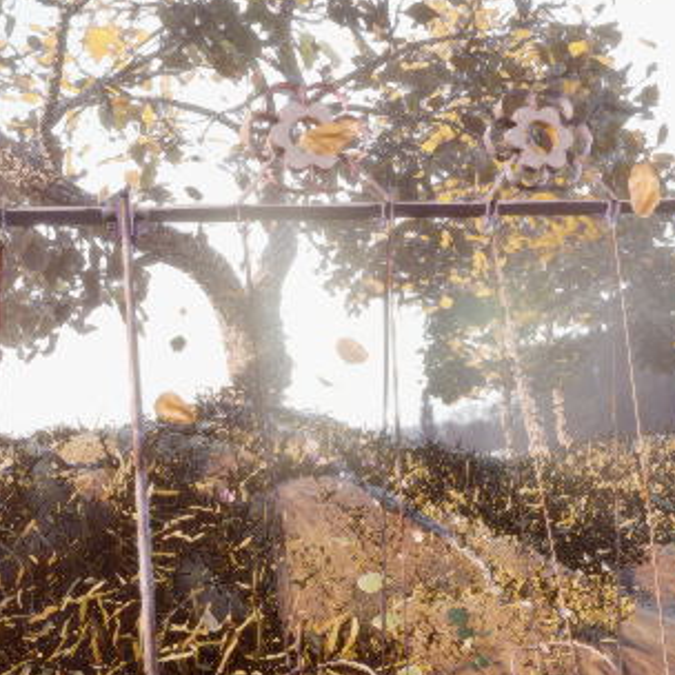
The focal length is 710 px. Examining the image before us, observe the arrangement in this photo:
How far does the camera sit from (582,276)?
4608cm

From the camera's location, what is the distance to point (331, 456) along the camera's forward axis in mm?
17295

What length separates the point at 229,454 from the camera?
1692cm

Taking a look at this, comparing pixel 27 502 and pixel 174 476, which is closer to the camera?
pixel 27 502

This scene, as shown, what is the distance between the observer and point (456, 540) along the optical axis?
1313 cm

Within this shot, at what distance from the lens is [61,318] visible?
967 inches

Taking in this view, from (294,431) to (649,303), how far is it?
42451 mm

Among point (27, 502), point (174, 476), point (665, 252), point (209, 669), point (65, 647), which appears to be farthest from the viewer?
point (665, 252)

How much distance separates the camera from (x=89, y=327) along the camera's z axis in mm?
29003

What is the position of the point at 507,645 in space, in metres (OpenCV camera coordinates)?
(2.56, 4.69, 10.85)

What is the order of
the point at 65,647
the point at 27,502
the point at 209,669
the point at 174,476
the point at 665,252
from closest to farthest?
the point at 209,669, the point at 65,647, the point at 27,502, the point at 174,476, the point at 665,252

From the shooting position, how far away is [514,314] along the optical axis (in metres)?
46.0

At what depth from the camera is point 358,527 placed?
46.5 ft

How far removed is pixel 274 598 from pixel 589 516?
9997mm

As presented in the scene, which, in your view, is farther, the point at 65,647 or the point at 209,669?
the point at 65,647

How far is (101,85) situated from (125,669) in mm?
15681

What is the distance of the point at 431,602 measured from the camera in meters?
12.3

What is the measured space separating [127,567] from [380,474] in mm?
7094

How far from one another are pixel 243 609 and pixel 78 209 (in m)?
8.28

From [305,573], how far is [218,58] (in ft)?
30.5

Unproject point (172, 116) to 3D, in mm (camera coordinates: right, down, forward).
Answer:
(-7514, -9902, 31809)

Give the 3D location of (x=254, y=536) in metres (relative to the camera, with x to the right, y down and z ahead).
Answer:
(-1.60, 3.77, 13.34)

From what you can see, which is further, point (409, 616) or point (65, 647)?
point (409, 616)
